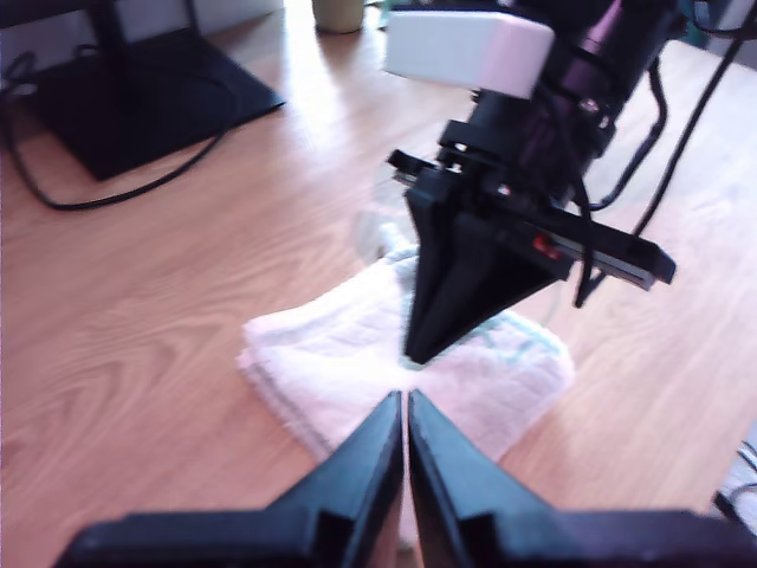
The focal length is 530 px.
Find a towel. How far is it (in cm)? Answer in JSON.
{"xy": [322, 360], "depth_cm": 30.5}
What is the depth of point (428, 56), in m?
0.194
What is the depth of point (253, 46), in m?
0.576
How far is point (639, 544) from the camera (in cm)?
5.3
